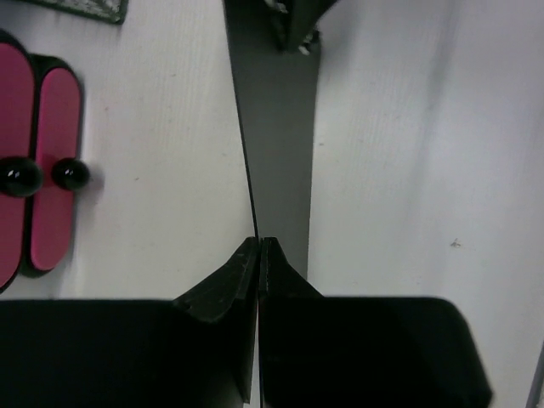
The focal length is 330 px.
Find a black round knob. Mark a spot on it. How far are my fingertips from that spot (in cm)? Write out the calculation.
Where the fingertips would meet: pixel (261, 245), depth ≈ 14.9 cm
Black round knob: pixel (21, 176), depth ≈ 23.0 cm
Forward = object depth - fingertip depth = 23.0 - 14.9 = 8.1 cm
Right of the fingertips ≈ -17.2 cm
Down from the fingertips ≈ -3.9 cm
Total distance = √(forward² + right² + down²) = √(8.1² + (-17.2)² + (-3.9)²) = 19.4 cm
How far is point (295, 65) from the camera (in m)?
0.250
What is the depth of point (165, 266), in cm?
33.7
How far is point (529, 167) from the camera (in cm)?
32.3
